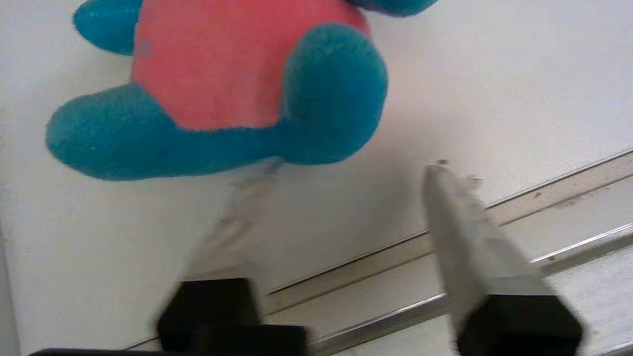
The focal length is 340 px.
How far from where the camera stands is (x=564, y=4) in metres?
0.15

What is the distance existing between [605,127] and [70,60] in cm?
26.7

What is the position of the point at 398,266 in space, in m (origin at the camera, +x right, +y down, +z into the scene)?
(0.037, 0.040, 0.154)

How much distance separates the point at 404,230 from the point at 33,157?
198 mm

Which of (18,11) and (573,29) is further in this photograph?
(18,11)

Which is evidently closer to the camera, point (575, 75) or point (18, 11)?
point (575, 75)

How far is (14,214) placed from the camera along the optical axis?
0.18 m

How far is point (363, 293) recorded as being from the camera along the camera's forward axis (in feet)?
0.51

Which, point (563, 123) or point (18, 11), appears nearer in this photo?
point (563, 123)

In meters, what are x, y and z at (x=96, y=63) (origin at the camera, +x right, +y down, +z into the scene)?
(-0.120, -0.063, 0.187)

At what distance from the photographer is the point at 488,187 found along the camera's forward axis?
14.8cm

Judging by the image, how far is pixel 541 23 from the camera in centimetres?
15.0

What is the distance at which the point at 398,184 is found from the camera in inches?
6.10

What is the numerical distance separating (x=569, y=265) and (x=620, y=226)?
0.03m

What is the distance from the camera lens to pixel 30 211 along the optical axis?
18.0 cm

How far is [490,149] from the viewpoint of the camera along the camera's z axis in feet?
0.49

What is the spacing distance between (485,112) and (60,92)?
0.22 metres
